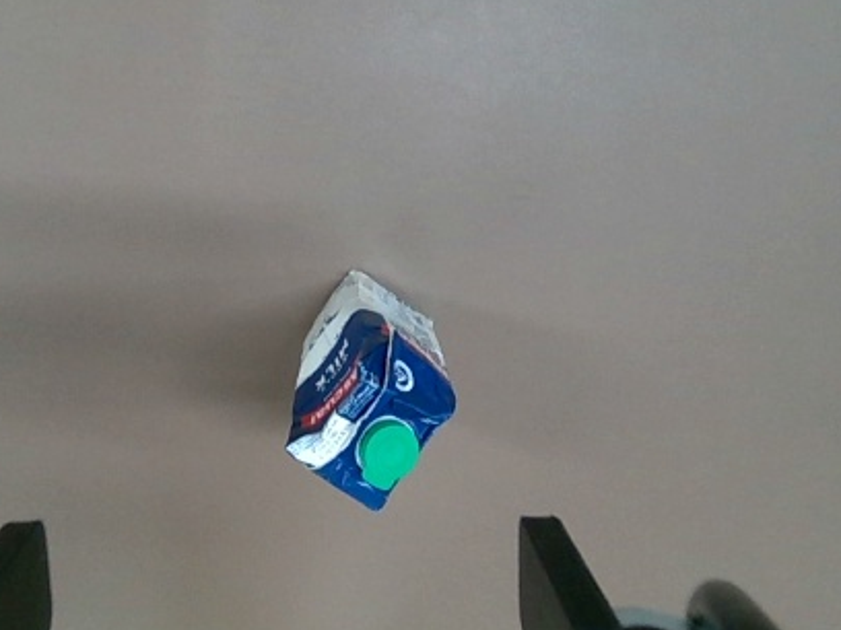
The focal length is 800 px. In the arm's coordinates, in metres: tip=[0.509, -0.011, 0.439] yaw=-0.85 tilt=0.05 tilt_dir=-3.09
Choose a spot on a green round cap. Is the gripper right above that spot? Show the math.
Green round cap: at (388, 445)
Where the gripper would land: (333, 232)
Gap right in the picture ~ 0.032 m
Gap up in the picture ~ -0.087 m
Picture right, in the arm's axes = (cos(yaw), sin(yaw)) = (cos(-0.85), sin(-0.85)) = (0.660, -0.751)
Picture up, in the arm's axes = (-sin(yaw), cos(yaw)) = (0.751, 0.660)
Move = gap right * picture right + gap up * picture up = 0.032 * (0.660, -0.751) + (-0.087) * (0.751, 0.660) = (-0.044, -0.081) m
New position = tip + move = (0.509, -0.011) + (-0.044, -0.081) = (0.465, -0.092) m
Distance to move = sqrt((-0.044)**2 + (-0.081)**2) = 0.092 m
Lined up (within 0.02 m)? 0.092 >= 0.02, so no
